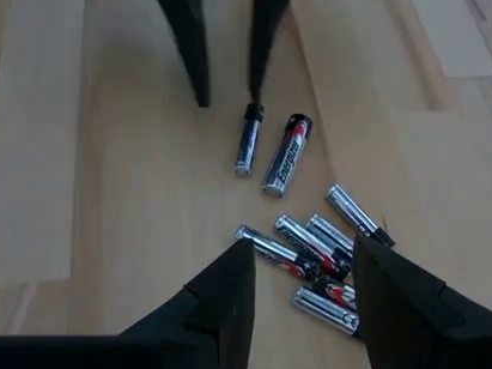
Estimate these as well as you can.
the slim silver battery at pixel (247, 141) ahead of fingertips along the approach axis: 11.2 centimetres
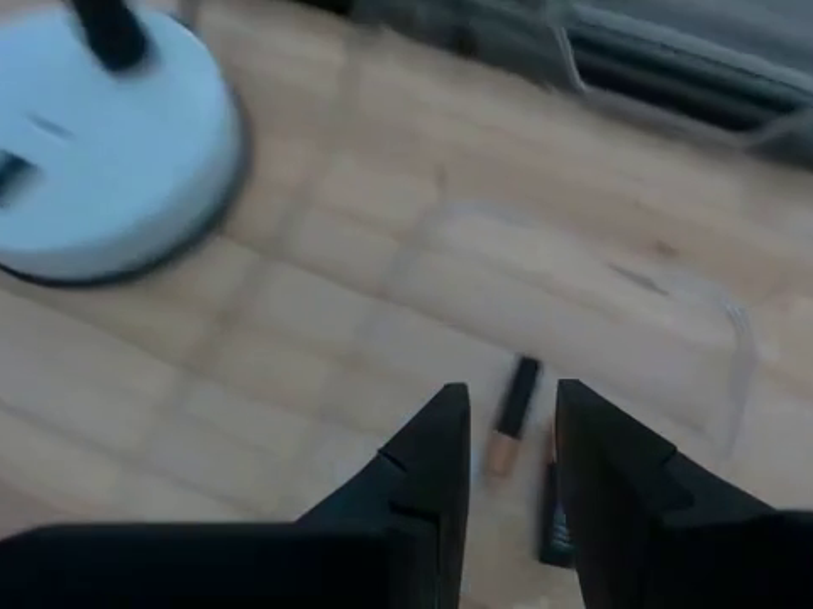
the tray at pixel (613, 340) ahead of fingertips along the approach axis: 10.3 centimetres
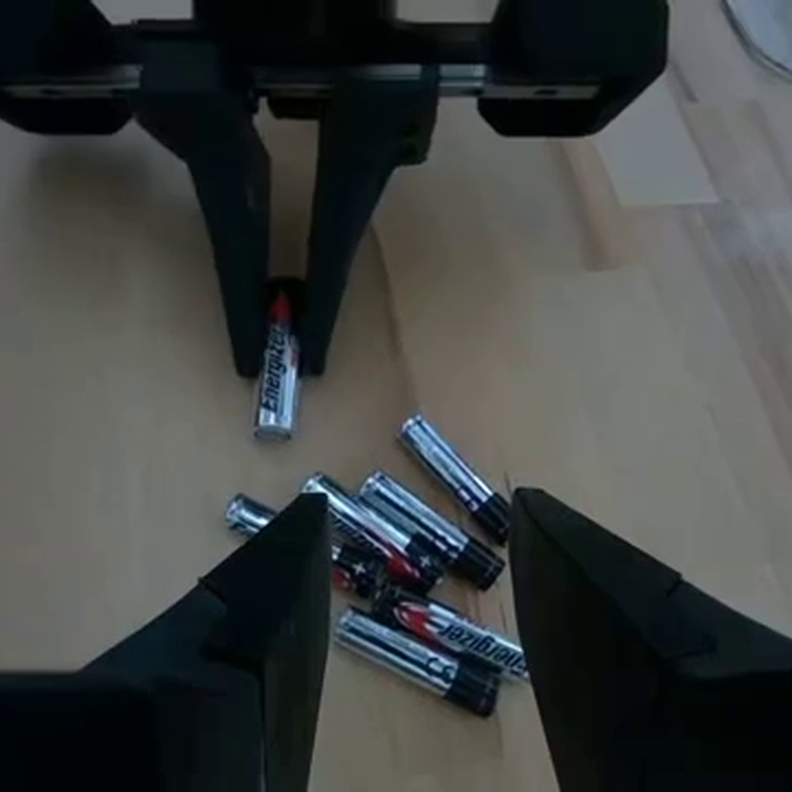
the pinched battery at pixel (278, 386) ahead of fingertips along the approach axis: 9.6 centimetres
